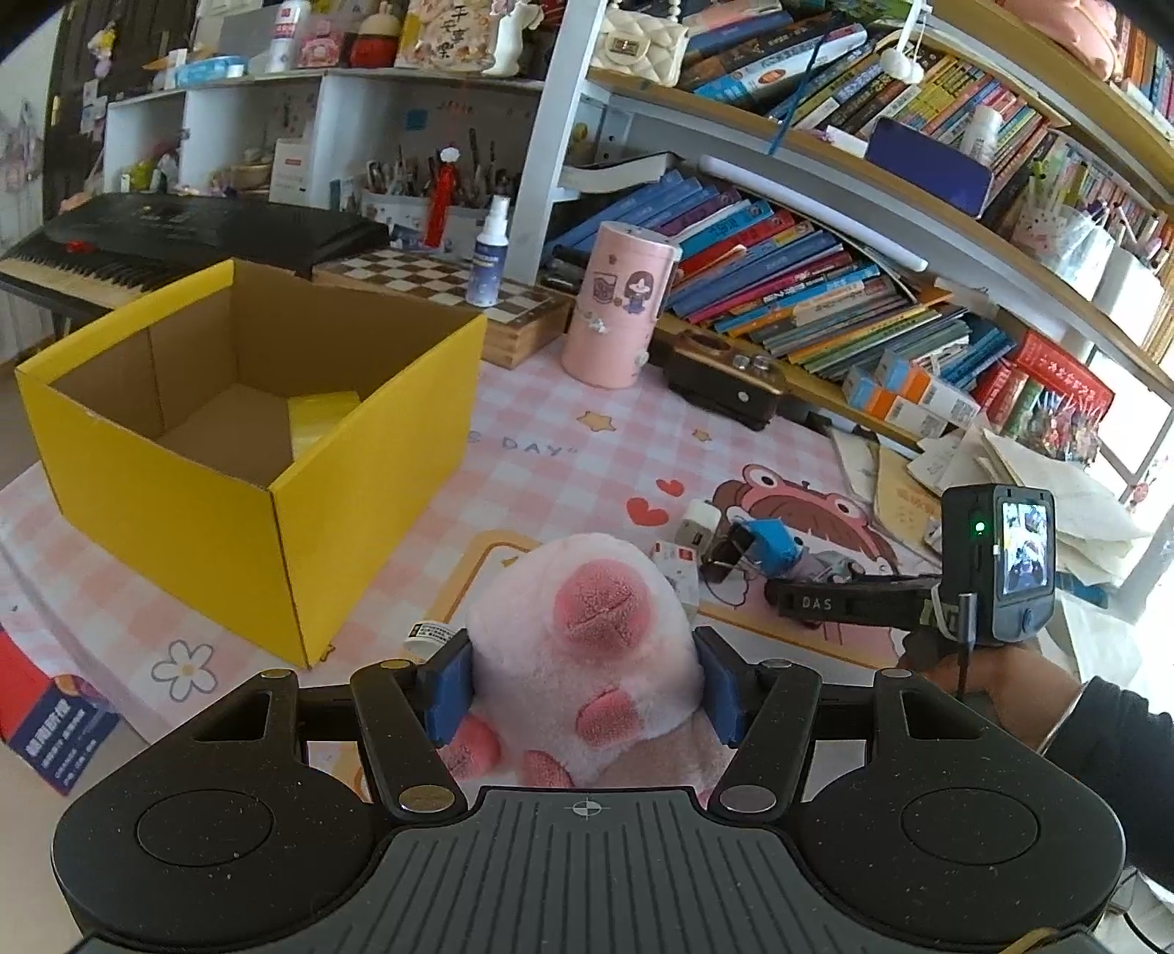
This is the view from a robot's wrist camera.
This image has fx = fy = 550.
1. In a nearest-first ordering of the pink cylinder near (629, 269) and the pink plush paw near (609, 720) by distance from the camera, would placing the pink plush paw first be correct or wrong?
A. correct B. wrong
A
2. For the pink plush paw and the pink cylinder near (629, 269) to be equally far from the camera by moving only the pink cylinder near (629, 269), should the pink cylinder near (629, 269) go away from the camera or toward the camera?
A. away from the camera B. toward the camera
B
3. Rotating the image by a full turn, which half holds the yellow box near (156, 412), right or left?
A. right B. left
B
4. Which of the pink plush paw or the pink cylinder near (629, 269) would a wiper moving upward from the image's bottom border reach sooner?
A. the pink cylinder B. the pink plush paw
B
